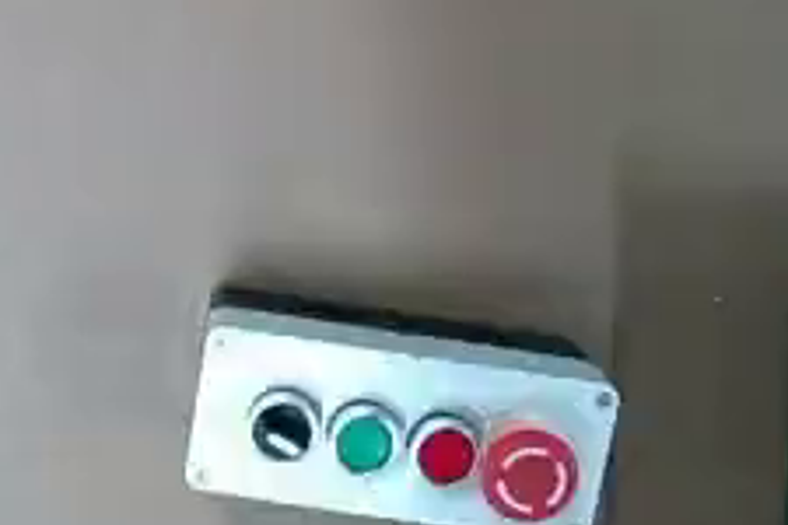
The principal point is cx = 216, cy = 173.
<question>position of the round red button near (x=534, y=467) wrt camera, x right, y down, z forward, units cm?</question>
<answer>(12.6, 11.6, 53.6)</answer>
